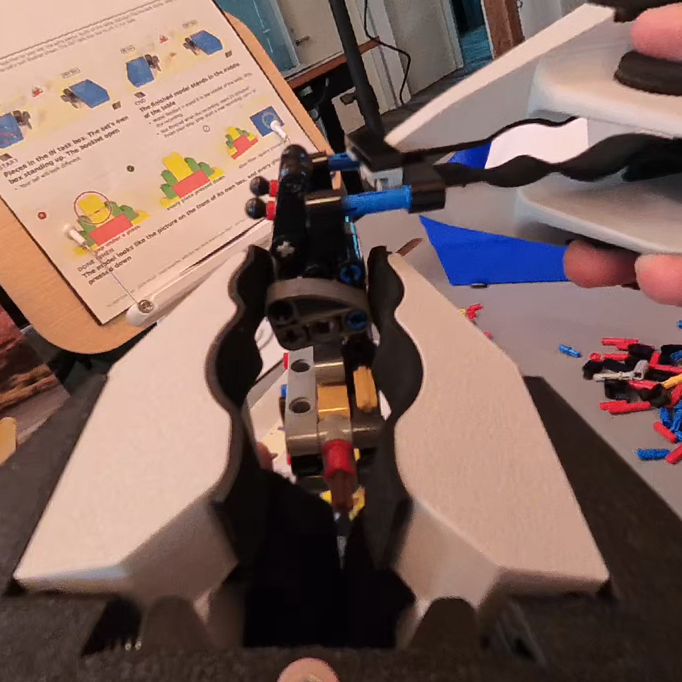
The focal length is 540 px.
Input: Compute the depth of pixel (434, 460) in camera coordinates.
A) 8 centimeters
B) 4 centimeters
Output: A
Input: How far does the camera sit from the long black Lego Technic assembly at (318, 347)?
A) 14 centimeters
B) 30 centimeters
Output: A
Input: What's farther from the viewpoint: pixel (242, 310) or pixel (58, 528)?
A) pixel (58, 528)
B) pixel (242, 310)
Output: B
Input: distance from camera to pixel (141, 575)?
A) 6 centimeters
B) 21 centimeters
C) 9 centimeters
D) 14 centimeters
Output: A
